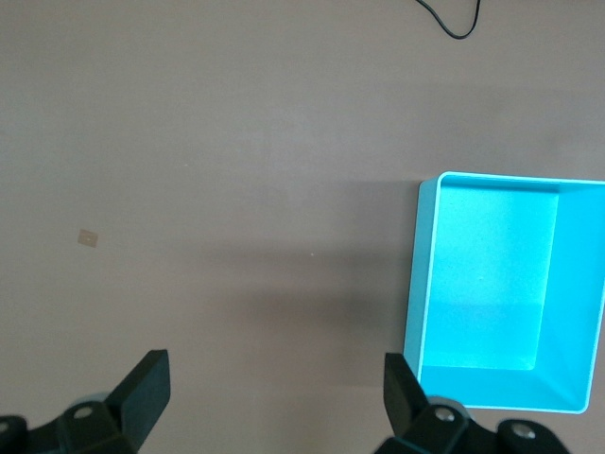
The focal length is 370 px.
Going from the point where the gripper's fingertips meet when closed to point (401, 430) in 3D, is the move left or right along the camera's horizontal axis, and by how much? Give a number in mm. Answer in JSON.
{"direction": "right", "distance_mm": 43}

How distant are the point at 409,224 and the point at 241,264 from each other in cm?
27.2

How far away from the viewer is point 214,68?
1.798ft

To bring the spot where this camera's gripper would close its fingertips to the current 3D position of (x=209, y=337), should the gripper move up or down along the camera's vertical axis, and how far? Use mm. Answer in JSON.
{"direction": "down", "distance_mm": 117}

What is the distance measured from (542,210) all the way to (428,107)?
244 mm

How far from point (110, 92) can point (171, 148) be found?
0.406 ft

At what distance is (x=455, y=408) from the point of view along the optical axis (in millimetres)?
107

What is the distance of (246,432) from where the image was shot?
2.006 ft

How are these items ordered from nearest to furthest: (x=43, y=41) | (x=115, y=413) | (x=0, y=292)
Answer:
(x=115, y=413) < (x=43, y=41) < (x=0, y=292)

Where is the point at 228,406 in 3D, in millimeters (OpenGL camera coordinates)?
(-127, -296, -606)

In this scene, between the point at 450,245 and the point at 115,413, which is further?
the point at 450,245

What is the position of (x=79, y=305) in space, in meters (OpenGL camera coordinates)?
(-0.364, -0.124, -0.587)

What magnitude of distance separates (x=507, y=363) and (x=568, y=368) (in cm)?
8.7

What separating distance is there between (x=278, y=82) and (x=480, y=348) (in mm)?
532

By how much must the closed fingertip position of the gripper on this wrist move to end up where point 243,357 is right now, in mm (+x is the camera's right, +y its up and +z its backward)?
(-90, -150, -433)

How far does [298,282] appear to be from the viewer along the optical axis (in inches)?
22.97

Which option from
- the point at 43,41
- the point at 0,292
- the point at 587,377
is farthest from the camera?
the point at 0,292

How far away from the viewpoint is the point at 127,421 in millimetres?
115

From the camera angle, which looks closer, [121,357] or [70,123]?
[70,123]

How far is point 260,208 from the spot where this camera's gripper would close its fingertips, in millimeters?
421

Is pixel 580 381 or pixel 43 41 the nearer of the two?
pixel 580 381

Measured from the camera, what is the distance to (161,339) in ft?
1.95

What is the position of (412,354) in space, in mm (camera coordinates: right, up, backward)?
(158, -184, -533)

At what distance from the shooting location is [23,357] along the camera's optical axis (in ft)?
1.95

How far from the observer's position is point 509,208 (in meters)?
0.57

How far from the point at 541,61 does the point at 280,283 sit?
52.4 centimetres

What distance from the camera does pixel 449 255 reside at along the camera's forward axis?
579mm
